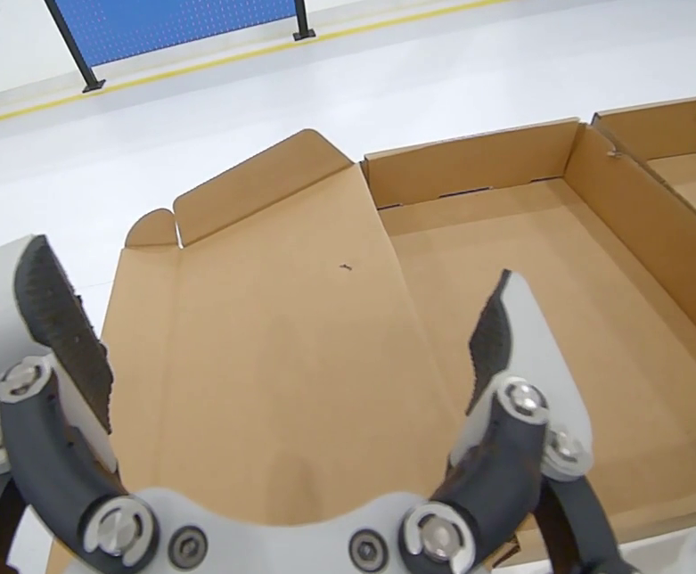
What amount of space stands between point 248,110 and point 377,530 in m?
2.175

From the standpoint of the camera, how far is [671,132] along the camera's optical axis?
0.480 m

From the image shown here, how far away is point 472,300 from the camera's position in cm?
37.6

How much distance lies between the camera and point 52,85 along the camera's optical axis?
235.7cm

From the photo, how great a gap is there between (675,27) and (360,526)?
2977 millimetres

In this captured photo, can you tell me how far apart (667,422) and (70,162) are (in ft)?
7.405

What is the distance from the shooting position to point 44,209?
5.247 ft

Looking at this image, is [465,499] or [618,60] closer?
[465,499]

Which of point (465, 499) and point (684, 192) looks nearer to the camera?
point (465, 499)

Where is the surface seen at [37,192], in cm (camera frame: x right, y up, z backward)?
(-139.2, 42.1, -168.3)

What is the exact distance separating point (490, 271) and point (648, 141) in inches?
10.10

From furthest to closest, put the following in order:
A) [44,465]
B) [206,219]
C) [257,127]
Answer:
[257,127], [206,219], [44,465]

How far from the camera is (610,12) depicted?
7.707 feet

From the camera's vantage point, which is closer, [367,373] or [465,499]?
[465,499]

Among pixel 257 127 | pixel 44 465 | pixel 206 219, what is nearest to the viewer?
pixel 44 465

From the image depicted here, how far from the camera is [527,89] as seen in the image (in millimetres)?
1911

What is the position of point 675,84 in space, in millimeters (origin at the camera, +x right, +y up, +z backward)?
(1352, 835, -1853)

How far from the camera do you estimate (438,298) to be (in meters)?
0.379

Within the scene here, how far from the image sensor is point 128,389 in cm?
31.8

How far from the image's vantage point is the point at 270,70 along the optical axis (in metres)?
2.239

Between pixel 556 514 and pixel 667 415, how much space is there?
28.4 centimetres

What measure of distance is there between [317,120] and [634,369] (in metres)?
1.770

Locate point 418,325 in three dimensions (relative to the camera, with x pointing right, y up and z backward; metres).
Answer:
(0.044, -0.024, -0.286)
